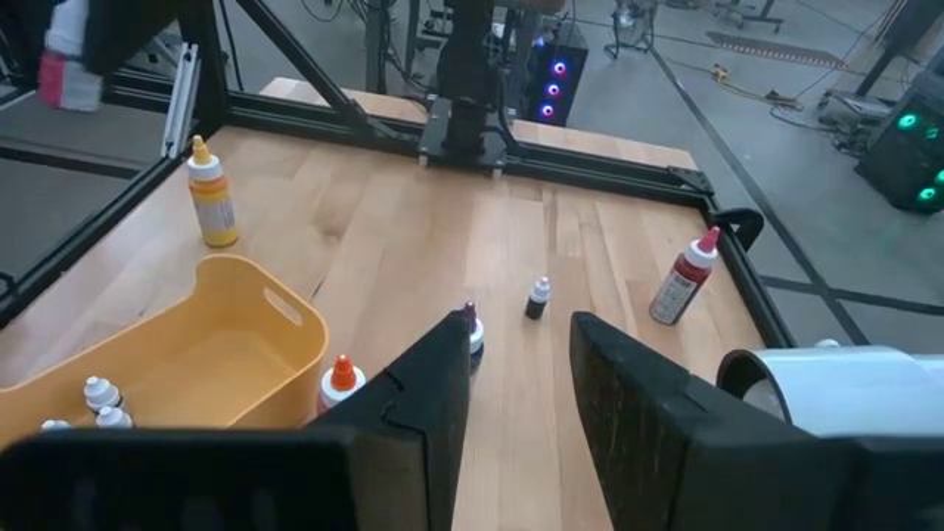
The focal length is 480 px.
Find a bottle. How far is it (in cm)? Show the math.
Location: (693, 264)
Opposite edges: (659, 322), (716, 227)
Span in pixels = sqrt((716 - 659)^2 + (322 - 227)^2) = 111 px
Actual span: about 11.7 cm
Depth = focal length * actual span / span in pixels = 480 * 11.7 / 111 = 50.6 cm
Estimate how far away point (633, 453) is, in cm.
7.2
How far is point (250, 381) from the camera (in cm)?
38.6
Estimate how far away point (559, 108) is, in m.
2.732
